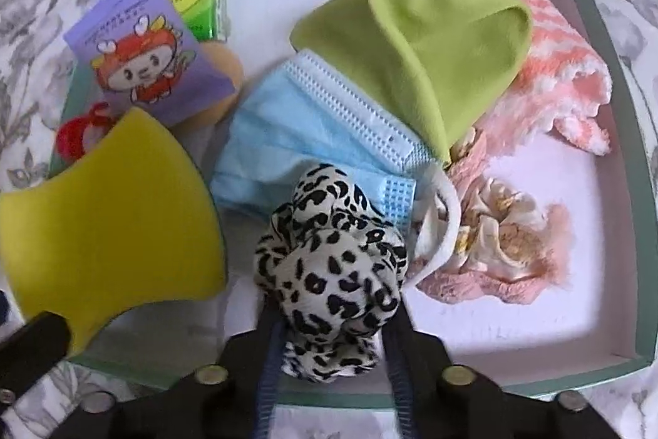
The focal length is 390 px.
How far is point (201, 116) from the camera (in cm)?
18.0
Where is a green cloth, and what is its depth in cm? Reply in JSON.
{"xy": [435, 41], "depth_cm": 12.6}
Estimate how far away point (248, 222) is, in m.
0.174
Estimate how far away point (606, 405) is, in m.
0.134
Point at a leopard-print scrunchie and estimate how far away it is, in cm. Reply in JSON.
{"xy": [329, 273], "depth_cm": 10.1}
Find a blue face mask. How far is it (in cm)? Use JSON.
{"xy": [311, 135], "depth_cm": 15.3}
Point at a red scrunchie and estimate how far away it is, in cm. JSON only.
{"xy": [79, 135], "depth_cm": 16.5}
